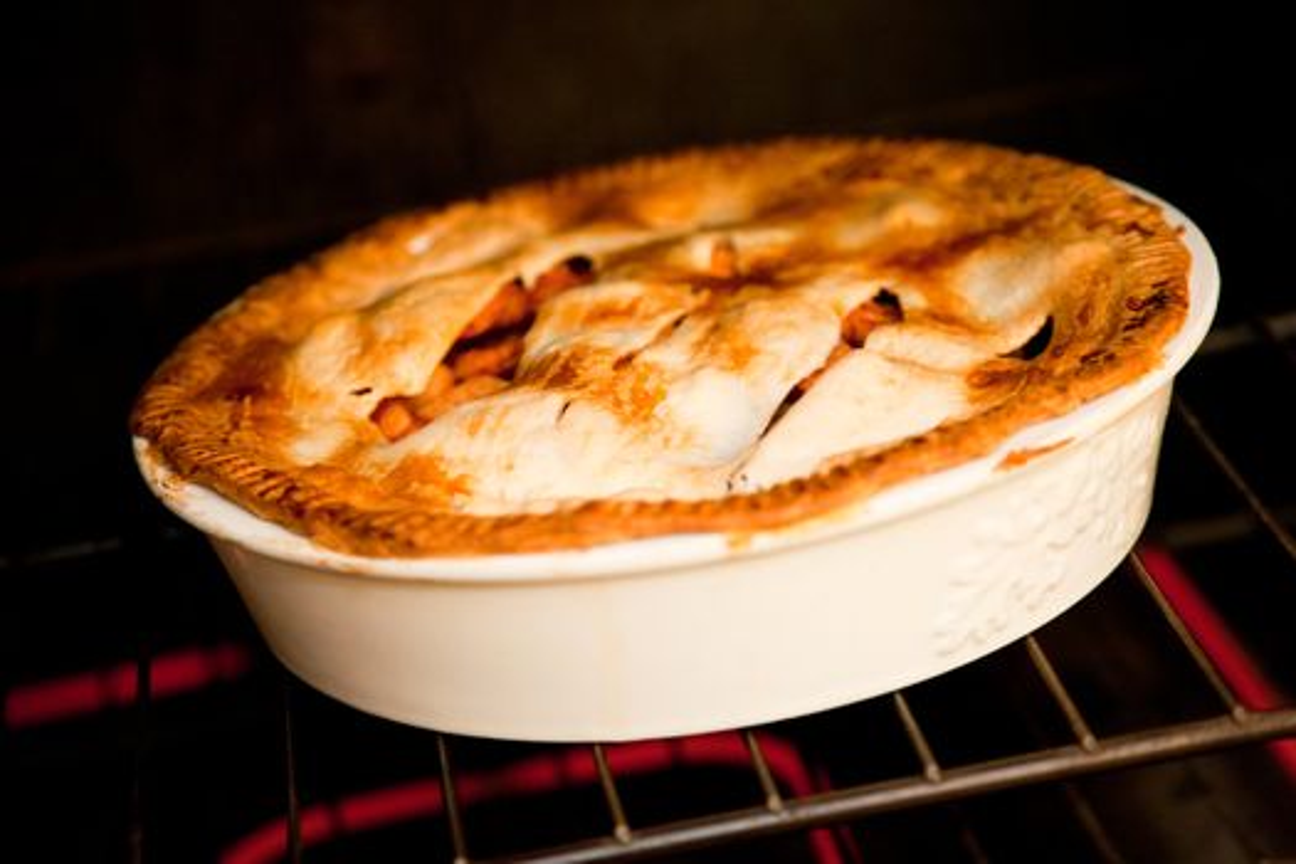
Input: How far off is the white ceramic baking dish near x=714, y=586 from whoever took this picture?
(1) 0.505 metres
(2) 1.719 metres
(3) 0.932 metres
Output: (1) 0.505 metres
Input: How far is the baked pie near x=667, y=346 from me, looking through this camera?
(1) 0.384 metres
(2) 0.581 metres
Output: (2) 0.581 metres
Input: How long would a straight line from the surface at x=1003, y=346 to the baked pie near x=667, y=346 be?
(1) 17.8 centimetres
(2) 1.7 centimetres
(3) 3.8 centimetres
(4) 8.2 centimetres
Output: (4) 8.2 centimetres
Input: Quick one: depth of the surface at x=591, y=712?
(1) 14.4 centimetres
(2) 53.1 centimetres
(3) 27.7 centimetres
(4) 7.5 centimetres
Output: (2) 53.1 centimetres
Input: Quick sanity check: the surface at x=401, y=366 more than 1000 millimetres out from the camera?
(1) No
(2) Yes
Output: (1) No
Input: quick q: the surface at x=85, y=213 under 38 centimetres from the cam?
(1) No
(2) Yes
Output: (1) No
